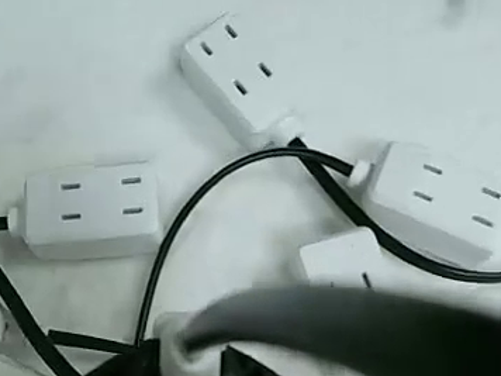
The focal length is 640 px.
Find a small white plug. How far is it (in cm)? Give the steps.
Location: (76, 213)
Opposite edges: (8, 218), (157, 208)
Span in pixels = sqrt((157 - 8)**2 + (218 - 208)**2) = 149 px
True span ~ 5.7 cm
Depth = focal length * true span / span in pixels = 640 * 5.7 / 149 = 24.5 cm
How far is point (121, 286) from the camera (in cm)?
24.1
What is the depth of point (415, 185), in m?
0.233
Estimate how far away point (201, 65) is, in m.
0.252
